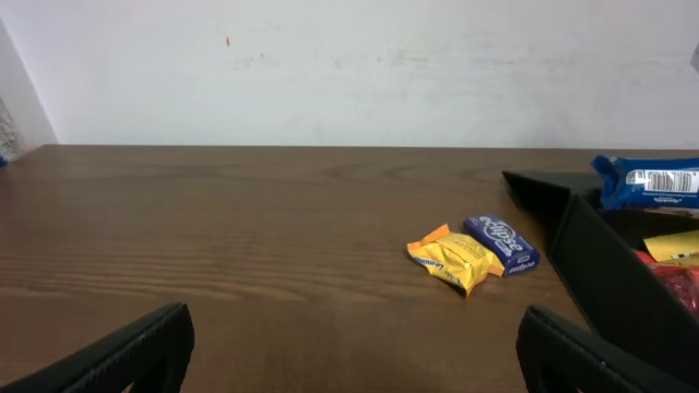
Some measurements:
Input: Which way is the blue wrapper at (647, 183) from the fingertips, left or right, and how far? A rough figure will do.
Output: 10 inches to the right
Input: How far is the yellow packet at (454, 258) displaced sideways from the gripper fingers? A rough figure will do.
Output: 4 inches to the right
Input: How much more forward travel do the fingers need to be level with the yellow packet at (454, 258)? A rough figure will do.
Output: roughly 8 inches
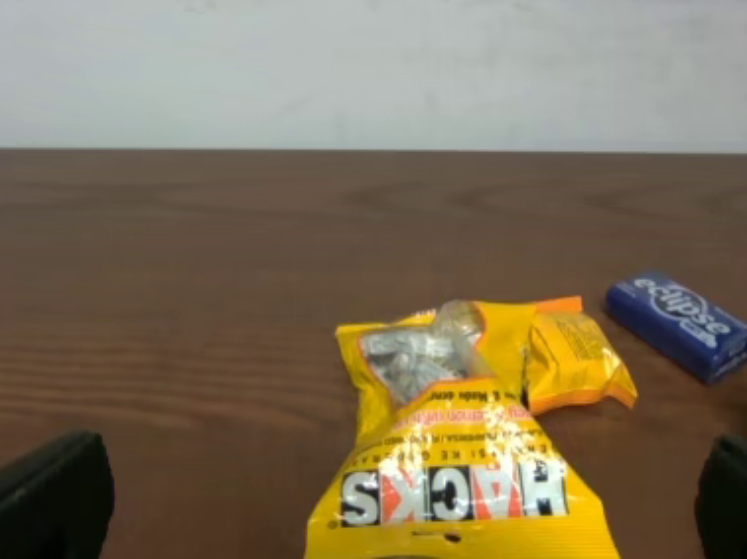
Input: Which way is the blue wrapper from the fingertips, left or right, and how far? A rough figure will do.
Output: 6 inches to the right
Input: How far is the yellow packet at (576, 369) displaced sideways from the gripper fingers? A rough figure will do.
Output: 3 inches to the right
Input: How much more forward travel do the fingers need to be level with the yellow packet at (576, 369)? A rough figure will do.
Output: roughly 7 inches
